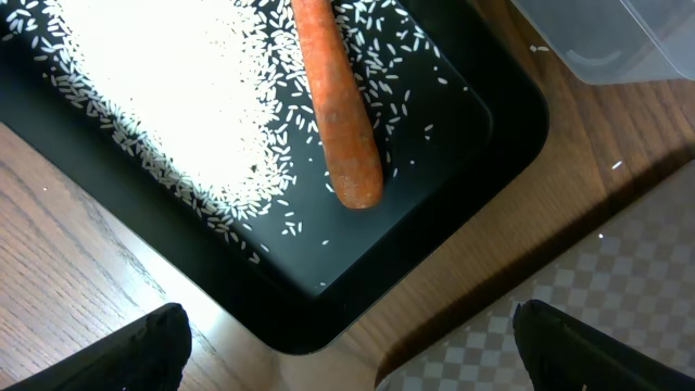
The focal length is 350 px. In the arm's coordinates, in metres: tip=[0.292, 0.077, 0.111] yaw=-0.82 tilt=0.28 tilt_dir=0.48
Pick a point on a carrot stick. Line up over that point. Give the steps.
Carrot stick: at (345, 131)
Spot straight below the gripper: (333, 215)
Offset right in the picture ≈ 0.005 m
Offset up in the picture ≈ 0.050 m
Picture right, in the arm's axes = (cos(yaw), sin(yaw)) = (cos(-0.82), sin(-0.82)) = (0.682, -0.731)
Picture up, in the arm's axes = (-sin(yaw), cos(yaw)) = (0.731, 0.682)
Move = offset right × picture right + offset up × picture up = 0.005 × (0.682, -0.731) + 0.050 × (0.731, 0.682) = (0.040, 0.030) m
Goal = tip + move = (0.292, 0.077) + (0.040, 0.030) = (0.332, 0.107) m
Distance to move = √(0.040² + 0.030²) = 0.050 m
Already lined up (within 0.02 m)? 0.050 ≥ 0.02, so no
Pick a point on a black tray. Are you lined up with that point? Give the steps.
Black tray: at (295, 318)
Spot straight below the gripper: (333, 215)
Offset right in the picture ≈ -0.023 m
Offset up in the picture ≈ -0.063 m
Picture right, in the arm's axes = (cos(yaw), sin(yaw)) = (cos(-0.82), sin(-0.82)) = (0.682, -0.731)
Picture up, in the arm's axes = (-sin(yaw), cos(yaw)) = (0.731, 0.682)
Move = offset right × picture right + offset up × picture up = -0.023 × (0.682, -0.731) + (-0.063) × (0.731, 0.682) = (-0.062, -0.026) m
Goal = tip + move = (0.292, 0.077) + (-0.062, -0.026) = (0.230, 0.051) m
Distance to move = √((-0.062)² + (-0.026)²) = 0.067 m
Lined up (within 0.02 m)? 0.067 ≥ 0.02, so no
